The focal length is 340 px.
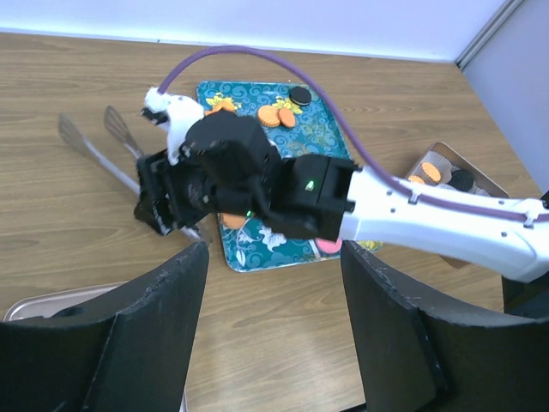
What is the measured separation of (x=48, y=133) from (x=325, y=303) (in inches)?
19.37

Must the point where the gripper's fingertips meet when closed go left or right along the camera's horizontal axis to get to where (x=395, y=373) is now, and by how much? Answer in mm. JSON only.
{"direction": "right", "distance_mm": 32}

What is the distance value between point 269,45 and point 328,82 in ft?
0.526

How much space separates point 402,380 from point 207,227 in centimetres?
44.4

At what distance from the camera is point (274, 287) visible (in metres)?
0.486

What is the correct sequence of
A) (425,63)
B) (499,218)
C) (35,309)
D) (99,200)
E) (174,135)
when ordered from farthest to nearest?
(425,63)
(99,200)
(35,309)
(174,135)
(499,218)

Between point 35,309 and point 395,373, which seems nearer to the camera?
point 395,373

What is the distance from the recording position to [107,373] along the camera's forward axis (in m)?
0.063

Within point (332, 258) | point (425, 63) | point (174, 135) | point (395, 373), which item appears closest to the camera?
point (395, 373)

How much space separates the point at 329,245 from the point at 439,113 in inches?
19.62

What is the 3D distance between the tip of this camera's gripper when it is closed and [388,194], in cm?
20.7

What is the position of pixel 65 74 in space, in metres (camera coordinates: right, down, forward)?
(-0.362, -0.230, 0.567)

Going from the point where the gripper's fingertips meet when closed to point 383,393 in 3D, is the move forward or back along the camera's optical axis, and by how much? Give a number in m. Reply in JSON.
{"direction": "back", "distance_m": 0.056}

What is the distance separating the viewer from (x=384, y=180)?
327mm

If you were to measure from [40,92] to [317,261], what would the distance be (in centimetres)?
52.2

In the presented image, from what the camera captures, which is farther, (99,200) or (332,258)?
(332,258)

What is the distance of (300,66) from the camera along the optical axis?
2.441 feet

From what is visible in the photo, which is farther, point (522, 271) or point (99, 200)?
point (99, 200)

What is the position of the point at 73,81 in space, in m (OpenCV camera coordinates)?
(-0.347, -0.215, 0.564)

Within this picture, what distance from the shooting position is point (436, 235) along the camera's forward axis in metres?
0.318

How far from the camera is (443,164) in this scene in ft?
2.217

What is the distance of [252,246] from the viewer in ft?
1.651

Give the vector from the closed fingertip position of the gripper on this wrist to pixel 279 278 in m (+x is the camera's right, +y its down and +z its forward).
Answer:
(0.004, 0.085, 0.345)

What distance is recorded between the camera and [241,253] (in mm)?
494

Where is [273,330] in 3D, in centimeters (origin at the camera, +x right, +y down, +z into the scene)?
(-0.6, 16.7, 45.6)

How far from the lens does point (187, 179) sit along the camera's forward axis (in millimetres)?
382

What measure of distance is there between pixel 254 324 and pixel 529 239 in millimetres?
328
